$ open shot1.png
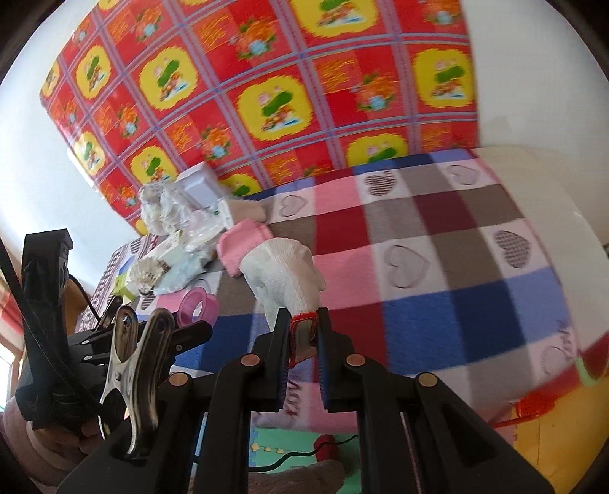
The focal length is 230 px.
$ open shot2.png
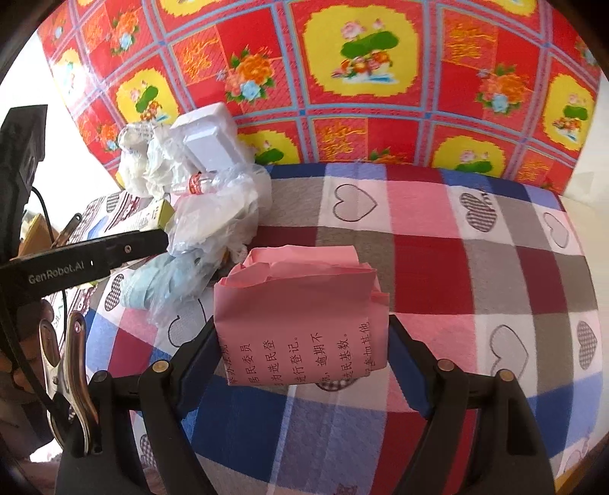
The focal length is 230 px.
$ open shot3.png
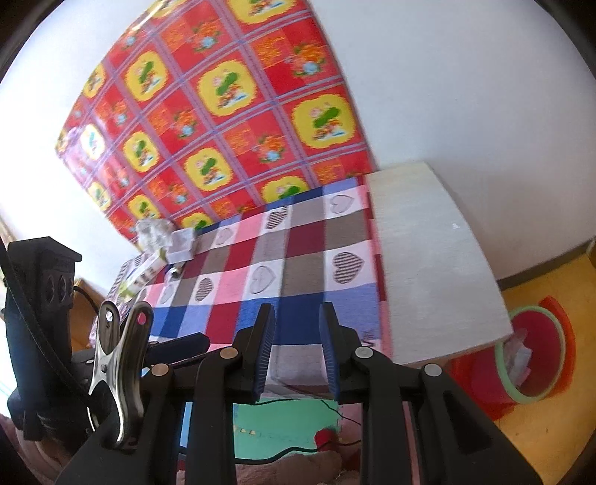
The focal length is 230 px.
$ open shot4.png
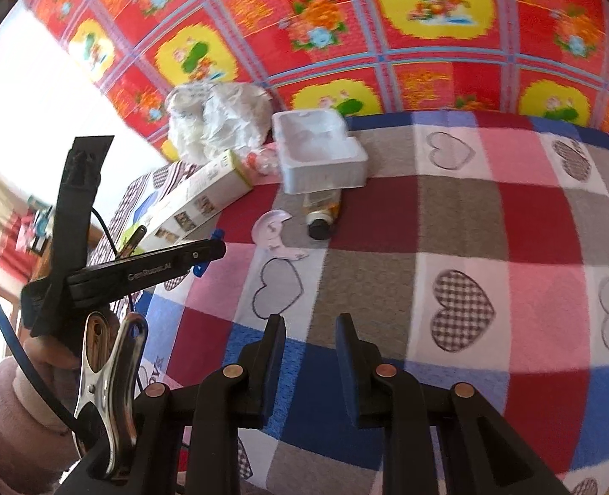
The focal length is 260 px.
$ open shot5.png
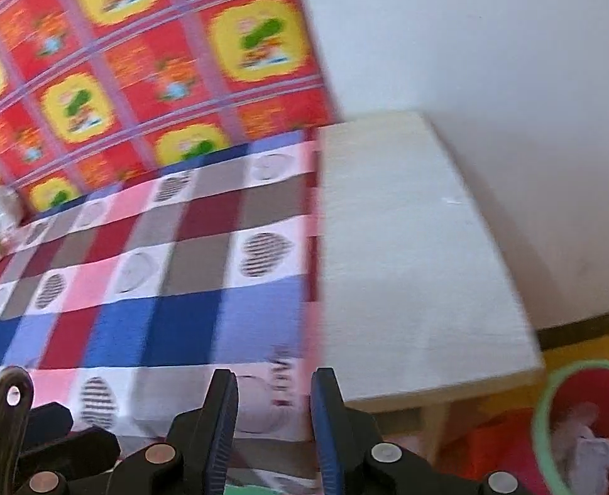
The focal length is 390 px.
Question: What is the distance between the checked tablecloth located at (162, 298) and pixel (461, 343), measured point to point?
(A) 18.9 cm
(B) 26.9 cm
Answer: B

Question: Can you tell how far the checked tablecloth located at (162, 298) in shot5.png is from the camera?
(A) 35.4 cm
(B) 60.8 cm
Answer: A

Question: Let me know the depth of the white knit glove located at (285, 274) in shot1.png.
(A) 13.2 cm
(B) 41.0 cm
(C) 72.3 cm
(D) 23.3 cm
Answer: A

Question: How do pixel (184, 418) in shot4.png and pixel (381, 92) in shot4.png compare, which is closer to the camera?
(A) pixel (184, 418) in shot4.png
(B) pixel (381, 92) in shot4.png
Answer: A

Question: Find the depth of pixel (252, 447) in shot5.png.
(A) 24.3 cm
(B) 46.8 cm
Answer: A

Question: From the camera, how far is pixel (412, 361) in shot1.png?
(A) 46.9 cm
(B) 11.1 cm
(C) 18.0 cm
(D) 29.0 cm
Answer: C

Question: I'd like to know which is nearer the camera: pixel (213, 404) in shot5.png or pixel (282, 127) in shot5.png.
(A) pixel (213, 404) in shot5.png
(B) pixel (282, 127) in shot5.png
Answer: A

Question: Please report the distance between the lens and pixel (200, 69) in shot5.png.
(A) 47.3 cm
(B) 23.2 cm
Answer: A

